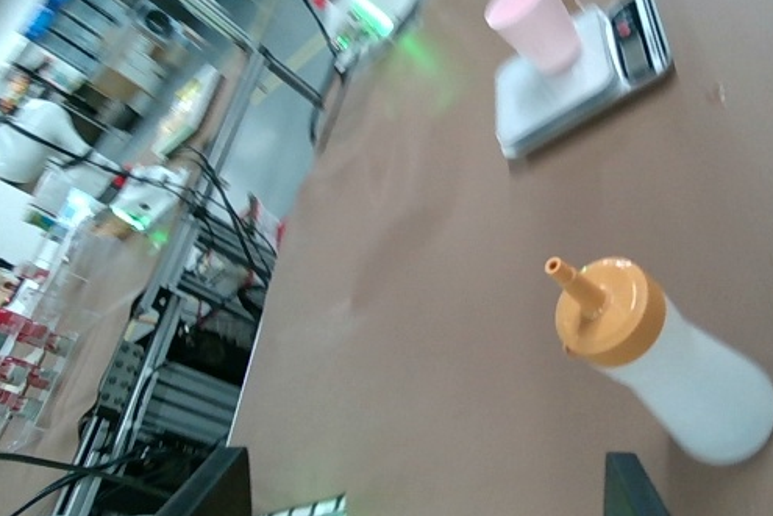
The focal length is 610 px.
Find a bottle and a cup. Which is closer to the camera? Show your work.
Bottle: at (664, 360), depth ≈ 30.2 cm
Cup: at (536, 17), depth ≈ 59.8 cm
Depths: 30.2 < 59.8
Answer: bottle
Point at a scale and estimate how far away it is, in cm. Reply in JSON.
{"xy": [577, 86], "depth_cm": 62.0}
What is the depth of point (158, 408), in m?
1.411
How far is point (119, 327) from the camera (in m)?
1.398
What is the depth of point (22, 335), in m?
1.557
